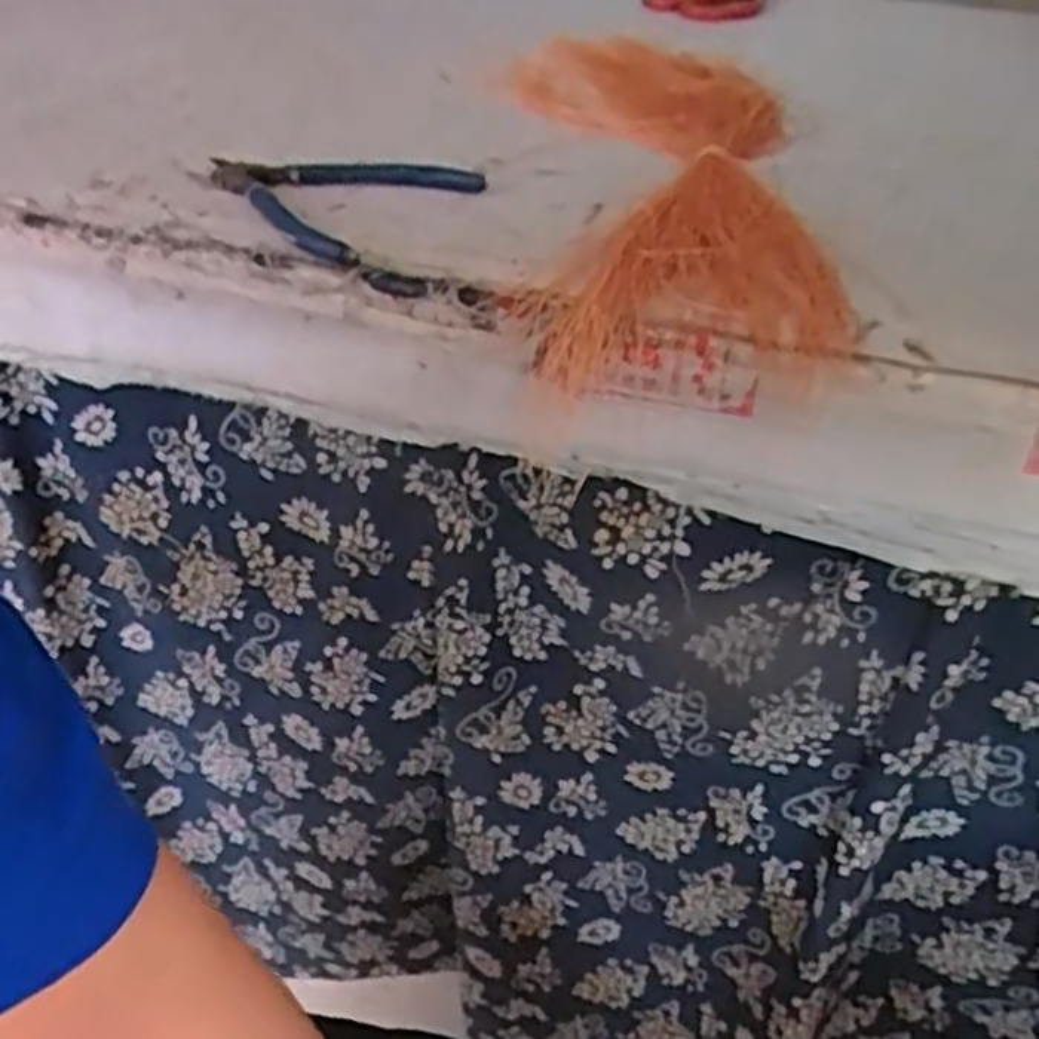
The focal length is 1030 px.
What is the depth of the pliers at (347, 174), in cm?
53.9
